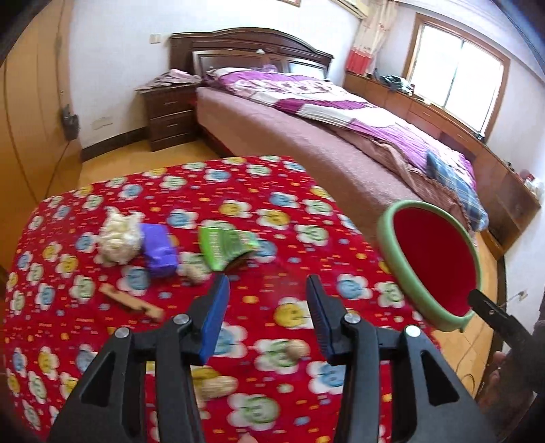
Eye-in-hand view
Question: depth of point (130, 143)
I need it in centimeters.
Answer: 147.9

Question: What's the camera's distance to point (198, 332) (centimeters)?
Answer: 7.0

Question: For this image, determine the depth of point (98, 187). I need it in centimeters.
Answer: 26.9

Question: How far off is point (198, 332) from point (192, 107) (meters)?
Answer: 1.730

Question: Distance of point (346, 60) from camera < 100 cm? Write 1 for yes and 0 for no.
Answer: 0

